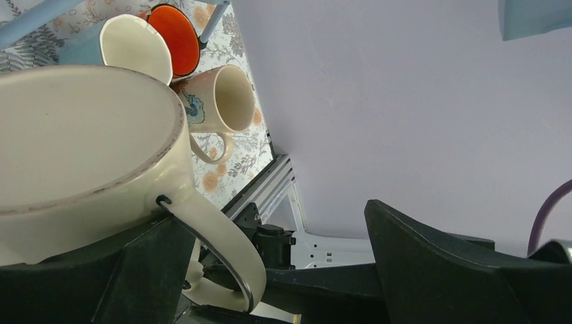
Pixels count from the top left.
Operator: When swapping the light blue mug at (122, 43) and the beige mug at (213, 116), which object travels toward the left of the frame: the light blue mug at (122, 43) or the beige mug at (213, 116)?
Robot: The beige mug.
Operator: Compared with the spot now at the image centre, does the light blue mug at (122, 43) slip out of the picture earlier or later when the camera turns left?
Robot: Later.
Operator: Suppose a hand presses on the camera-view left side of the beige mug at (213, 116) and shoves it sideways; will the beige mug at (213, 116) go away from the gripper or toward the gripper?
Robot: Toward the gripper.
